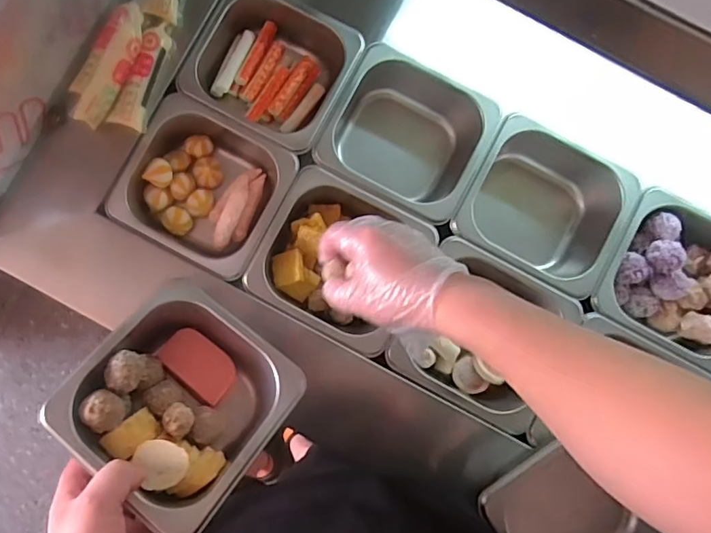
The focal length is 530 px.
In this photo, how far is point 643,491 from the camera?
35.2cm

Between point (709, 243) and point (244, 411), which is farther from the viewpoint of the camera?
point (709, 243)

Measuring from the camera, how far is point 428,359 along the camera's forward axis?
60.8 centimetres

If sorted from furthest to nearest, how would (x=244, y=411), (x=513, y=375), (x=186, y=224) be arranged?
(x=186, y=224)
(x=244, y=411)
(x=513, y=375)

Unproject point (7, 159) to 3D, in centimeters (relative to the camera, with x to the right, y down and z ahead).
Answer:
(-37.4, -11.6, 50.7)

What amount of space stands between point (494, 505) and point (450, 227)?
0.932ft

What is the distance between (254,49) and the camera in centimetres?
63.4

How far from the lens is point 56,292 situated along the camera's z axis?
0.522 meters

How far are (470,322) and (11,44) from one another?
1.772 feet

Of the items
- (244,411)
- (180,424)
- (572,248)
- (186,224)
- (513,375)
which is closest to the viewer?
(513,375)

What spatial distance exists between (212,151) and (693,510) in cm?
53.3

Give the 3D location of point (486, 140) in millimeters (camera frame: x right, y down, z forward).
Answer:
(145, -146, 638)

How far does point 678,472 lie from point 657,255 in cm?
38.5

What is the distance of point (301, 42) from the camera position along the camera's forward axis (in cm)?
67.7

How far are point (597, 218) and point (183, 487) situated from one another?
1.811 ft

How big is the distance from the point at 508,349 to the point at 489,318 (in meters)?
0.024

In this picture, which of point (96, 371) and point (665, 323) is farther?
point (665, 323)

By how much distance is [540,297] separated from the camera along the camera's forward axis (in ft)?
2.044

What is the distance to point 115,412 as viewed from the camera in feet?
1.360

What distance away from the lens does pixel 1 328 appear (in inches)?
47.38

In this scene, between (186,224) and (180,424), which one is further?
(186,224)

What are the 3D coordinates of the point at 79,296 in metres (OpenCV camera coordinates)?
(-0.302, 0.033, 0.533)

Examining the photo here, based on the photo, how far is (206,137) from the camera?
2.034ft
